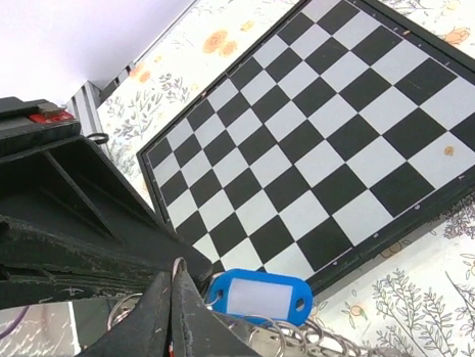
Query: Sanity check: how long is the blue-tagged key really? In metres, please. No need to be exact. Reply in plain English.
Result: Approximately 0.04 metres.
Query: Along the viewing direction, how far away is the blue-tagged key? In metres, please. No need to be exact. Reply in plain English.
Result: It's about 0.17 metres away.
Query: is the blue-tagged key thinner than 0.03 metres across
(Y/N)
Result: Y
